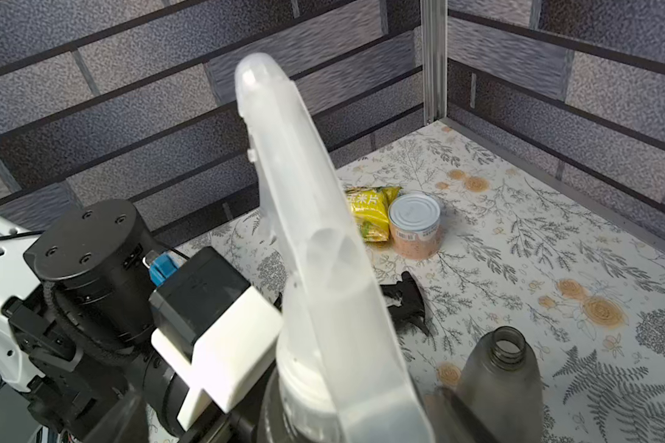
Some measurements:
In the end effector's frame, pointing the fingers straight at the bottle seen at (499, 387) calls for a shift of 7 inches right and 9 inches down.
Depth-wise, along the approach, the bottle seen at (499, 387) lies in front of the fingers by 7 inches.
